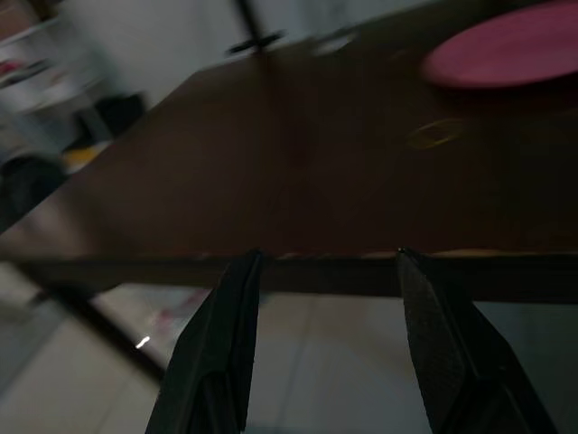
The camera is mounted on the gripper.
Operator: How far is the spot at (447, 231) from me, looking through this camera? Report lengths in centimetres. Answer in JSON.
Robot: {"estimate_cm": 25.0}
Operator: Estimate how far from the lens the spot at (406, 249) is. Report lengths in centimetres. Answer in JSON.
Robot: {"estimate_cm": 10.6}
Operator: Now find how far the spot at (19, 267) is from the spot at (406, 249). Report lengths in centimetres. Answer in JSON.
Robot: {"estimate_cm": 55.7}
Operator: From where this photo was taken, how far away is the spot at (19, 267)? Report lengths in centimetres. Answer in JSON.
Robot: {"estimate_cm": 49.3}
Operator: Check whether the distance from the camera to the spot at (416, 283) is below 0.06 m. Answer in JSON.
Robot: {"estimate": false}
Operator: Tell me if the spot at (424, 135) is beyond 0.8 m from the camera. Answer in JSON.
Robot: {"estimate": false}
